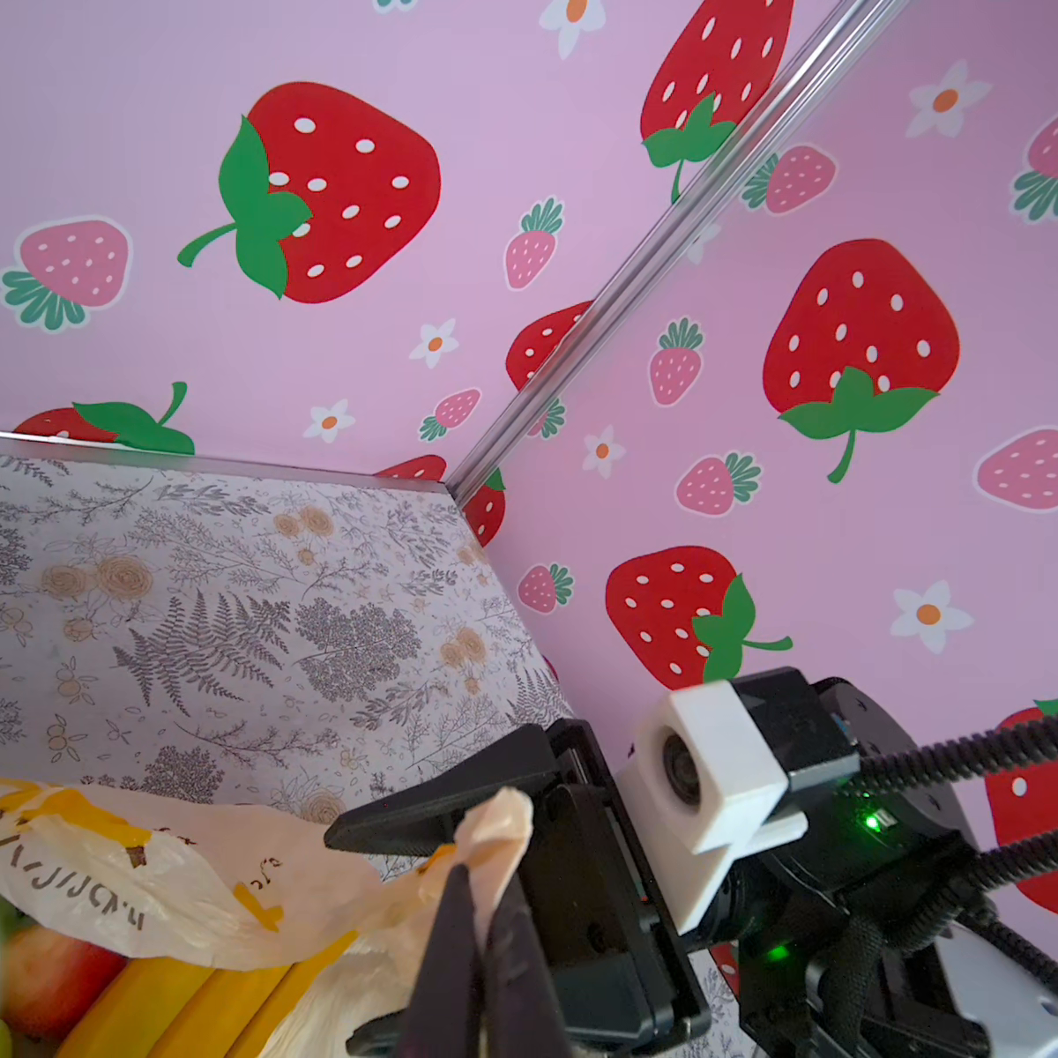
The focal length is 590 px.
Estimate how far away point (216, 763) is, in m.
0.431
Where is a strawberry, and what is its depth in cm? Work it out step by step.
Location: (323, 233)
Edges: (223, 159), (405, 244)
Size in the image = √((405 − 223)² + (244 − 159)²) = 201 px
Real size ≈ 16.5 cm
Distance = focal length × real size ÷ size in the image = 590 × 16.5 ÷ 201 = 48.4 cm
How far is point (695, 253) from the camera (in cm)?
70.5
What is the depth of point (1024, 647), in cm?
52.5
